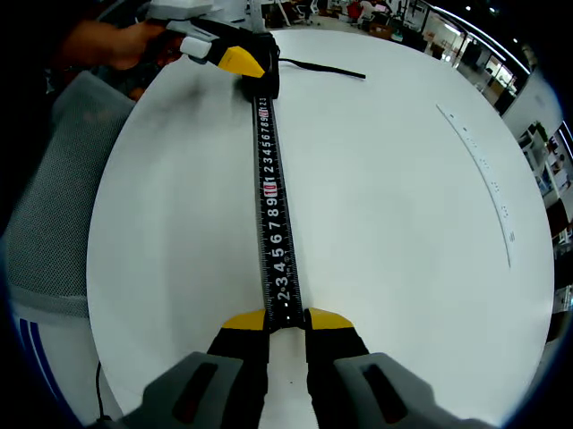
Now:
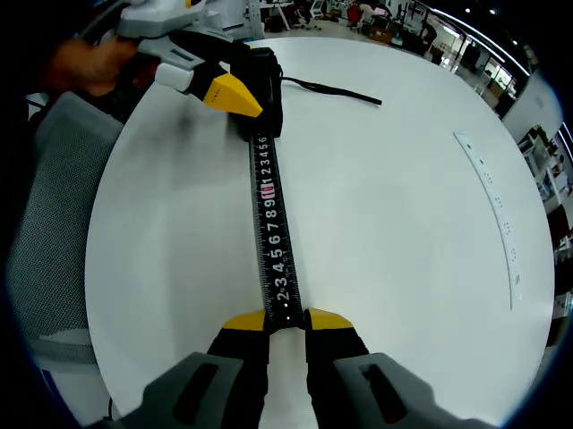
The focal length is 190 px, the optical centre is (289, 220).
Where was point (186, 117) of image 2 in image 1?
[196, 89]
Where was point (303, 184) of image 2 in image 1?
[297, 132]
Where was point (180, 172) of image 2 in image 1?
[190, 128]
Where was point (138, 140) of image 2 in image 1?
[150, 112]
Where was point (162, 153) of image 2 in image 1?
[174, 117]
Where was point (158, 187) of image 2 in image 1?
[170, 141]
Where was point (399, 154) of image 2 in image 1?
[383, 115]
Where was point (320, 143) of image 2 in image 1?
[312, 105]
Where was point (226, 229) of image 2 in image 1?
[229, 165]
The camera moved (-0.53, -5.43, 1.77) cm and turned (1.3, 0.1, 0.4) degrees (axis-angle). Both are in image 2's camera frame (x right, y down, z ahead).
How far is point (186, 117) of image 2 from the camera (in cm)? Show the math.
In image 1: (196, 89)
Lens distortion: too large to triangulate
Depth by eye: about 20.7 cm
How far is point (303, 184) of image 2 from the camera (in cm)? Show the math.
In image 1: (297, 132)
Lens distortion: too large to triangulate
Depth by eye: about 16.1 cm
